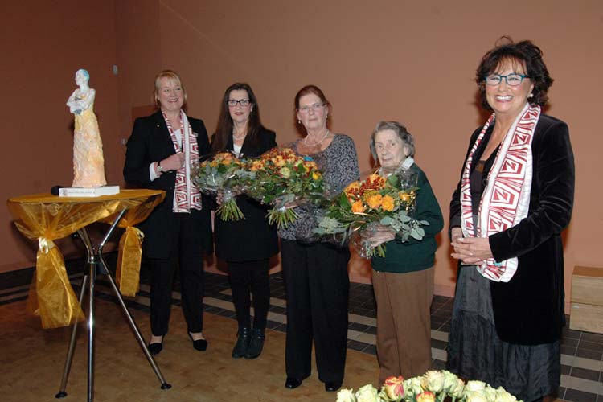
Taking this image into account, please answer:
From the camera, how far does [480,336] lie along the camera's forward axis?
6.06 ft

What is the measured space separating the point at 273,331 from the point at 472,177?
235 cm

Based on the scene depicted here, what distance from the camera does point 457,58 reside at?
4371 millimetres

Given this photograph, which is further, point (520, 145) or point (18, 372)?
point (18, 372)

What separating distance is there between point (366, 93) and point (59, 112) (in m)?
4.15

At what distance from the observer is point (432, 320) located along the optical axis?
4.02 meters

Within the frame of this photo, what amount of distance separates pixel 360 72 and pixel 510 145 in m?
3.38

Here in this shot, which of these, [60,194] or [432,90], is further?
[432,90]

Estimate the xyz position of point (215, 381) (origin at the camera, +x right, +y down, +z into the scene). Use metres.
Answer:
(-0.52, 1.09, 2.97)

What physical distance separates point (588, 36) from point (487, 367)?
3.13m

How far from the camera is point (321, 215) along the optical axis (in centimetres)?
225

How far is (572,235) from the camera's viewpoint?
4.04 metres

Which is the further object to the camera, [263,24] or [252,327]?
[263,24]

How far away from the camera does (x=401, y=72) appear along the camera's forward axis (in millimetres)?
4703

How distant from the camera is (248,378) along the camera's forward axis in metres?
3.00

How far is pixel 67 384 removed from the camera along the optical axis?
9.78 feet

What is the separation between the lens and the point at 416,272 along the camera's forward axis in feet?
7.75

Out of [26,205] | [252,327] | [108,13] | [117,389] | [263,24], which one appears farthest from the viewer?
[108,13]

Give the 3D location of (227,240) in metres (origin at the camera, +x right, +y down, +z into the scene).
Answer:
(-0.47, 0.25, 3.12)

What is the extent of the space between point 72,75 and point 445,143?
16.4 feet

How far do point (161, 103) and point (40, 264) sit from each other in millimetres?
1351

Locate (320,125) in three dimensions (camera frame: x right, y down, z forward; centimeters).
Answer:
(10, -41, 267)

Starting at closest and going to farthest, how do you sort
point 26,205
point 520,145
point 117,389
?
point 520,145
point 26,205
point 117,389
